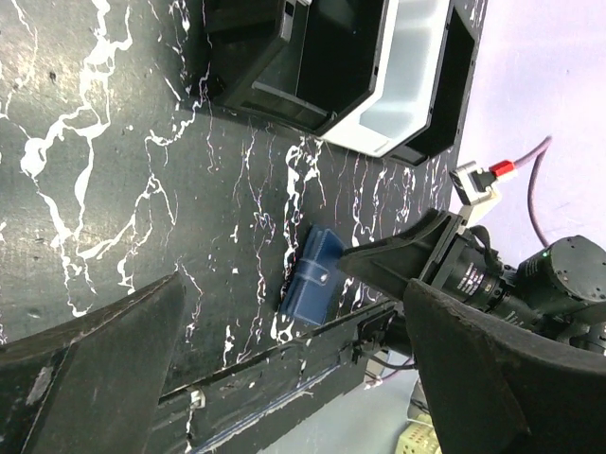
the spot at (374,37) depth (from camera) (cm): 30
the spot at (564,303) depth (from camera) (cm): 30
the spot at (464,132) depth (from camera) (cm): 78
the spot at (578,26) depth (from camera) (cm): 67
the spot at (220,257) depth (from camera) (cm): 32
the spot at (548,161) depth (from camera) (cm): 70
